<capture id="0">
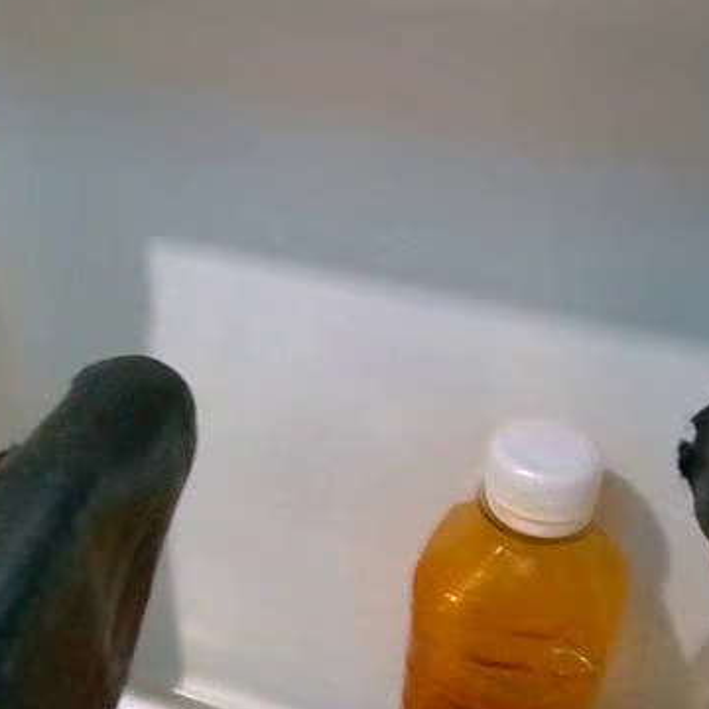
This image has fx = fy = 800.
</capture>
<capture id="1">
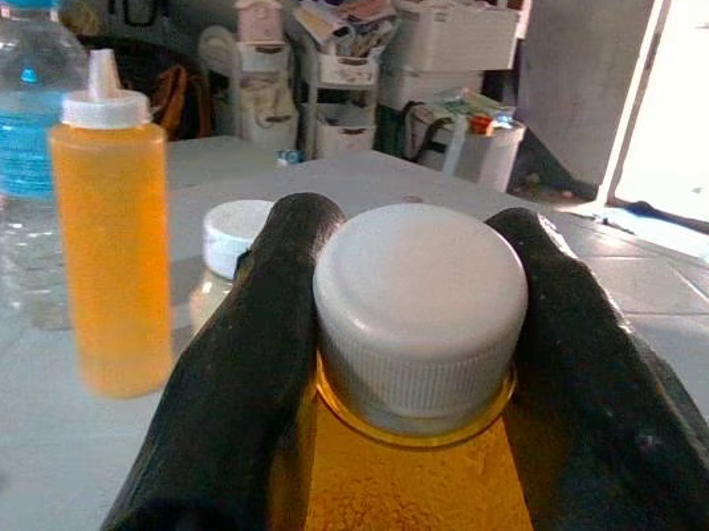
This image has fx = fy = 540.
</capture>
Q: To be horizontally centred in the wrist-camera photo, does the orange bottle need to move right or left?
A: Right.
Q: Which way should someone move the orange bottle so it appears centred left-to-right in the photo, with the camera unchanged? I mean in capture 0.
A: Left.
